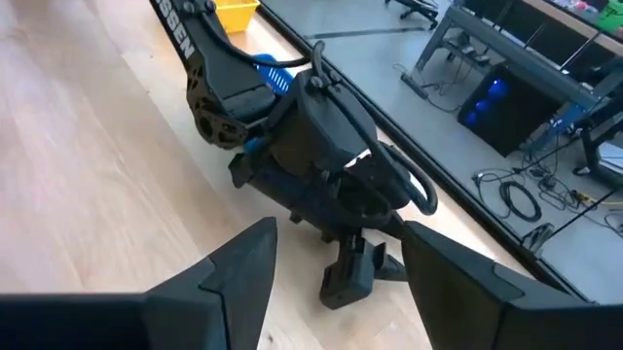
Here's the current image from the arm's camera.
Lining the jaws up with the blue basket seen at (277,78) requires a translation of 6.3 centimetres left and 2.8 centimetres up.
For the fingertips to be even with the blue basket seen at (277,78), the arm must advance 38.7 centimetres.
